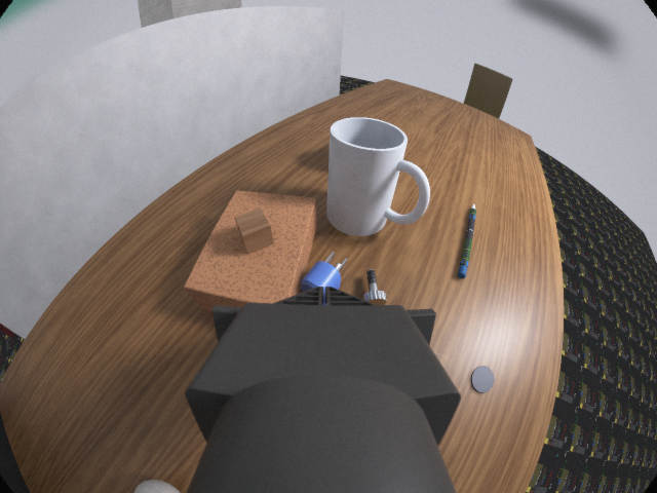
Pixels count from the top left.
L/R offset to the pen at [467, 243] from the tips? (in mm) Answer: right 158mm
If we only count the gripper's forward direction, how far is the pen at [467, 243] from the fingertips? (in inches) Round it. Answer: about 4in
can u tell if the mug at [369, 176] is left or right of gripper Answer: right
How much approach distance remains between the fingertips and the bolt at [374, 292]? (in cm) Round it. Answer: about 4cm
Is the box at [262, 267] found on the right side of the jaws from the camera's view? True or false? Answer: false
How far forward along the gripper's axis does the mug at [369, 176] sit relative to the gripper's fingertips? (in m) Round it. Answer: about 0.06m
